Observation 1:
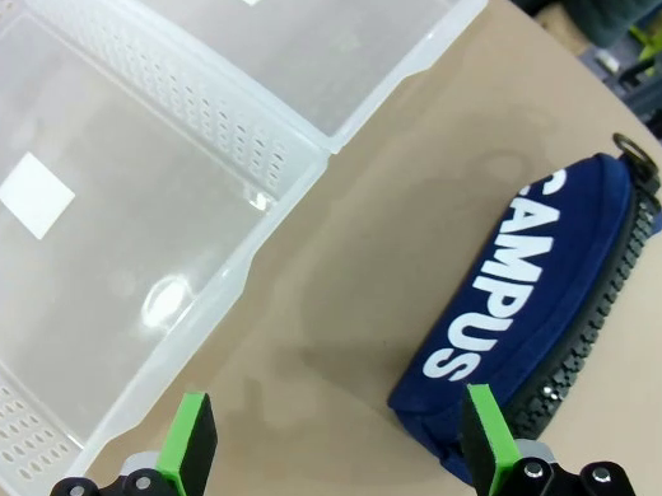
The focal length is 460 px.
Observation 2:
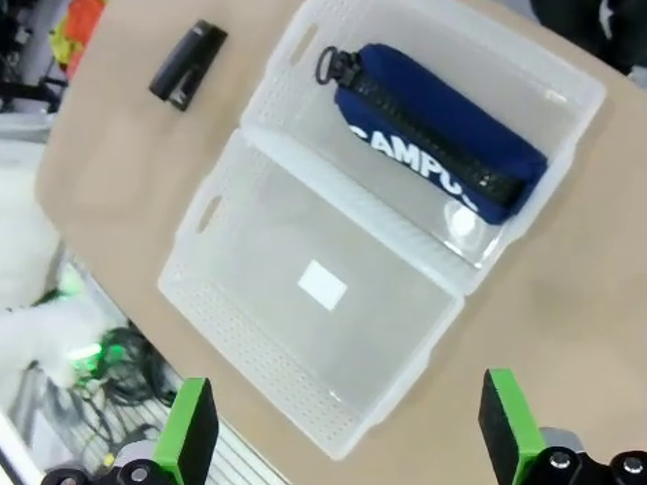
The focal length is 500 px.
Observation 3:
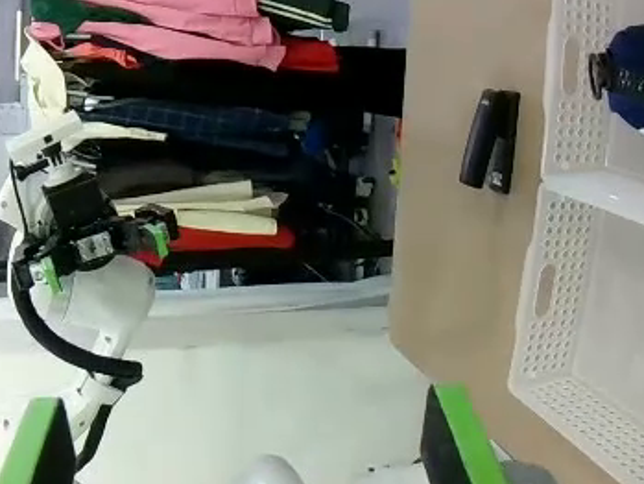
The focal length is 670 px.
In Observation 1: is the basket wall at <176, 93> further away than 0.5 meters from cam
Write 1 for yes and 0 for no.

0

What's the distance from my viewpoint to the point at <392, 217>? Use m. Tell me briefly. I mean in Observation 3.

Approximately 3.031 meters.

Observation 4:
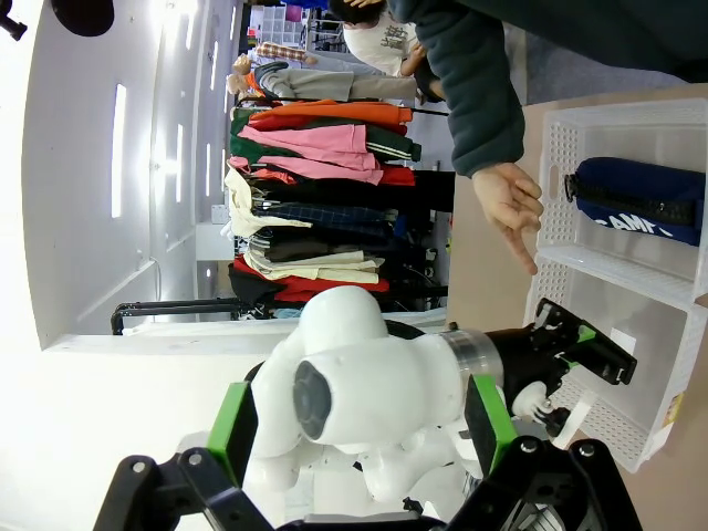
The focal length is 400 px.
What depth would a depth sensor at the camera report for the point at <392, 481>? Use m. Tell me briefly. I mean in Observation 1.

Roughly 0.250 meters from the viewpoint.

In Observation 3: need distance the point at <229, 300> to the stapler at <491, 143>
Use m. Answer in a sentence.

It comes to 1.704 meters.

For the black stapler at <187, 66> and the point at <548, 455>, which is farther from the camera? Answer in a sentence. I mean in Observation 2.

The black stapler at <187, 66> sits farther back.

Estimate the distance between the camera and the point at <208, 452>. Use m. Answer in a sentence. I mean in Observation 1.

I'd estimate 0.122 meters.

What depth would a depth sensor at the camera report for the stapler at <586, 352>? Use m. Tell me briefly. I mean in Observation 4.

About 0.408 meters from the camera.

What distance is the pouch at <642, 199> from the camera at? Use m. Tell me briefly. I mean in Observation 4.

Roughly 0.356 meters.

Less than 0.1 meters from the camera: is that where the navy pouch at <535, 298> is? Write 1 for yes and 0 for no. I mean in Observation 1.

0

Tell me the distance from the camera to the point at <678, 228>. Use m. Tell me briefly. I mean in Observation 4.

Roughly 0.316 meters from the viewpoint.

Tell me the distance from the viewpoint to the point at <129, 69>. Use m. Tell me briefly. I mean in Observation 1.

Looks like 0.249 meters.

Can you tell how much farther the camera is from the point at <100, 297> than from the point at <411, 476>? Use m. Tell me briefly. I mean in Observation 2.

0.408 meters behind.

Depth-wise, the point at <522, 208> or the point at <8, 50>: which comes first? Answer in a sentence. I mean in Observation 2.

The point at <522, 208> is closest.

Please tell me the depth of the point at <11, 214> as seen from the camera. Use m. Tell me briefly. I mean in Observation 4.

About 1.411 meters from the camera.

